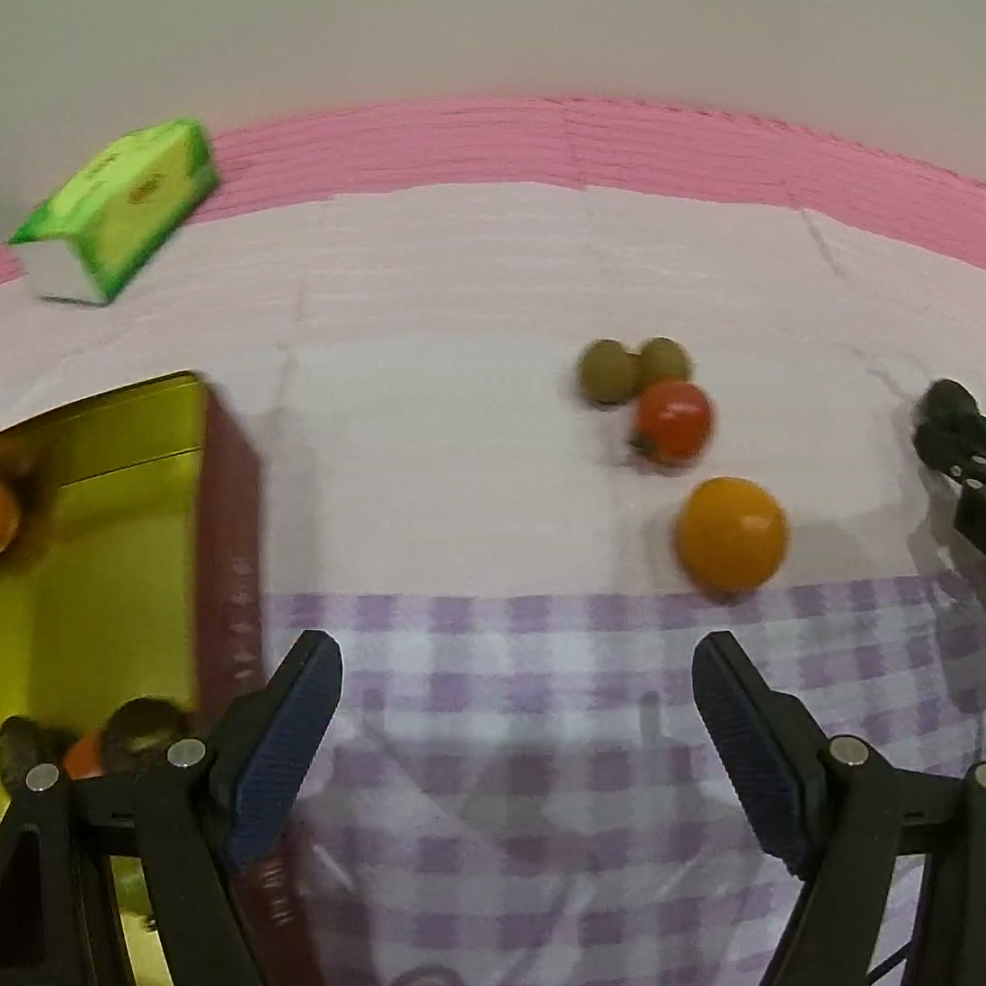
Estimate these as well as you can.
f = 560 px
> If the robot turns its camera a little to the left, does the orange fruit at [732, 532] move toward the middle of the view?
No.
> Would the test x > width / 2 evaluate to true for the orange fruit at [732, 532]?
Yes.
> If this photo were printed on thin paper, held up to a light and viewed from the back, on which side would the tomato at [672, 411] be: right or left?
Left.
